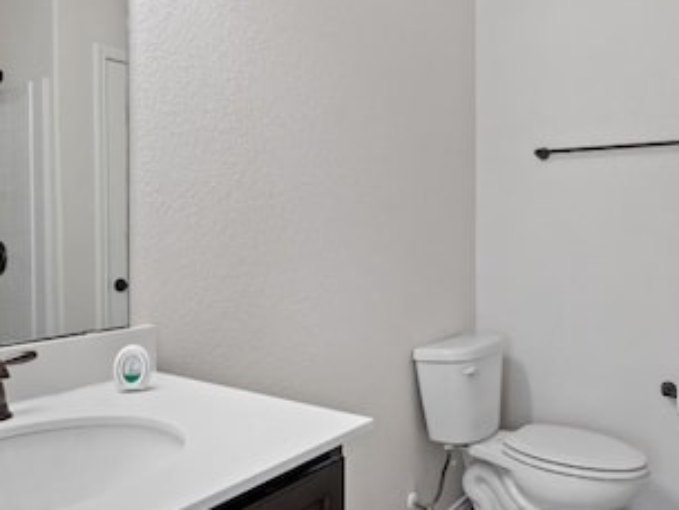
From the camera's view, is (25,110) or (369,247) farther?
(369,247)

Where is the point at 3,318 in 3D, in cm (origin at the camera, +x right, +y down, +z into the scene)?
(-60, 11, 117)

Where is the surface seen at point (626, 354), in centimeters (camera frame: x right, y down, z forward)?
(102, 35, 236)

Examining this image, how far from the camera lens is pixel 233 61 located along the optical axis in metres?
1.58

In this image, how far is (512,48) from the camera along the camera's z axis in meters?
2.55

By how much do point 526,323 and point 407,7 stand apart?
1256mm

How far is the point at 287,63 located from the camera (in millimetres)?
1744

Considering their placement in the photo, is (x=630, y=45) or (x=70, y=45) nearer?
(x=70, y=45)

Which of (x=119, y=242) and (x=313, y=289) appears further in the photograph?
(x=313, y=289)

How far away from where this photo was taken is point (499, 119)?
2593 mm

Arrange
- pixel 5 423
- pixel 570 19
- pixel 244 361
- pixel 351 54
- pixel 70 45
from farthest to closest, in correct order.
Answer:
pixel 570 19, pixel 351 54, pixel 244 361, pixel 70 45, pixel 5 423

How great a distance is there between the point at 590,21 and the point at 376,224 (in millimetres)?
1133

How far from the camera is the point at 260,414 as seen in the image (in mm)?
1080

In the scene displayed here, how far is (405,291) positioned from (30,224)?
1.30m

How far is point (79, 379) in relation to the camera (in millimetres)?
1252

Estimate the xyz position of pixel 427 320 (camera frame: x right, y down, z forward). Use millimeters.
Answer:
(314, 233, 2362)

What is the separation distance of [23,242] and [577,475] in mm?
1641

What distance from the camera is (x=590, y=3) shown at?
2.38 m

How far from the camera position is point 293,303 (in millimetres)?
1766

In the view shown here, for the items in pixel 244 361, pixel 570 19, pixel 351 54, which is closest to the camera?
pixel 244 361

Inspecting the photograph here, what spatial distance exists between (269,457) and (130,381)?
0.44m

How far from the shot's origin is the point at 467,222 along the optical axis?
8.61 ft

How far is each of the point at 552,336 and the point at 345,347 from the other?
0.97m
